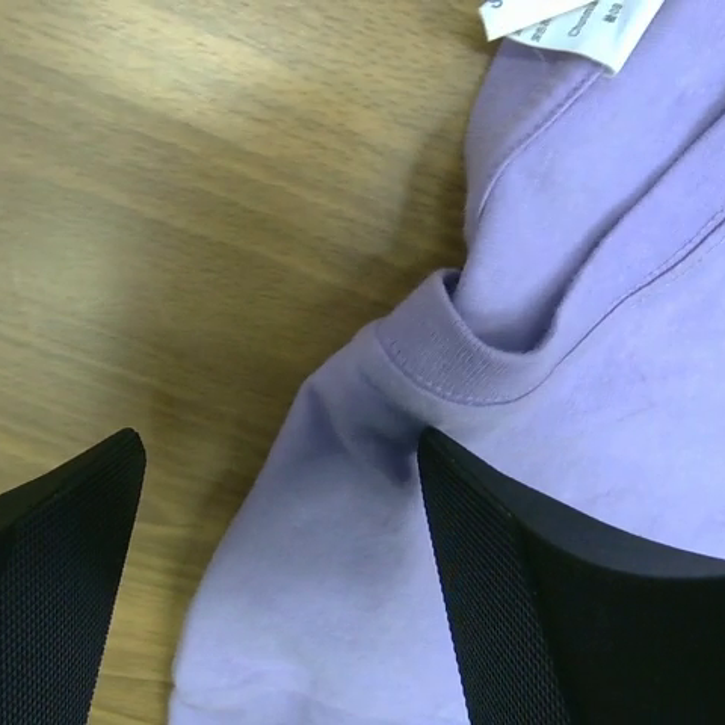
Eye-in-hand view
**Hey, are your fingertips off to the left of the white label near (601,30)?**
yes

**So if the arm pushes the gripper 0.03 m forward, do the fingertips end up past the white label or not?**
no

**Which vertical direction in the frame gets the lavender cloth near (597,355) over to the white label?**
up

**Which horizontal way, in image terms, does the lavender cloth near (597,355) need to be moved to align with the gripper?**
left

